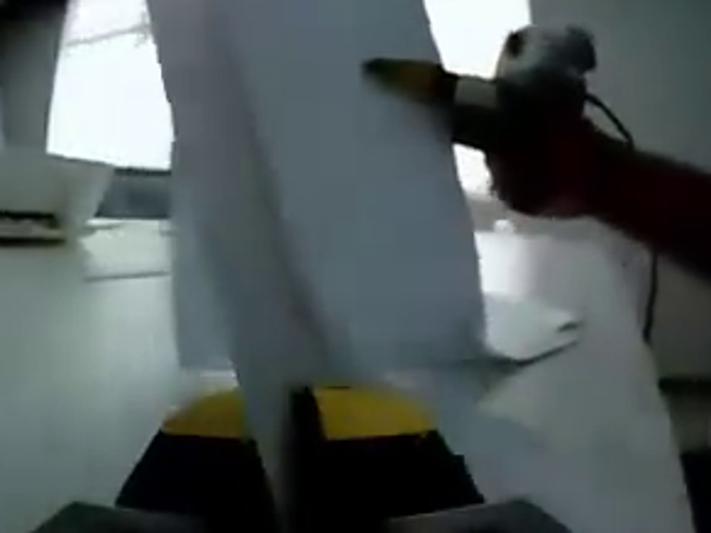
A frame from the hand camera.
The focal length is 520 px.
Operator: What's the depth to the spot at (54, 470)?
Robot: Depth: 17.9 centimeters.
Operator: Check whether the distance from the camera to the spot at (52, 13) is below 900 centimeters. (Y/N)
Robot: Y
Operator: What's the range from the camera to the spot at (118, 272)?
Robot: Somewhere near 60.3 centimeters.
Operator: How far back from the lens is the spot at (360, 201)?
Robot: Looks like 35.3 centimeters.
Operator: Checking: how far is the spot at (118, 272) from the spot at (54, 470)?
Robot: They're about 46.6 centimeters apart.
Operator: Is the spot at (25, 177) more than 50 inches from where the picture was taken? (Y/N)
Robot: N
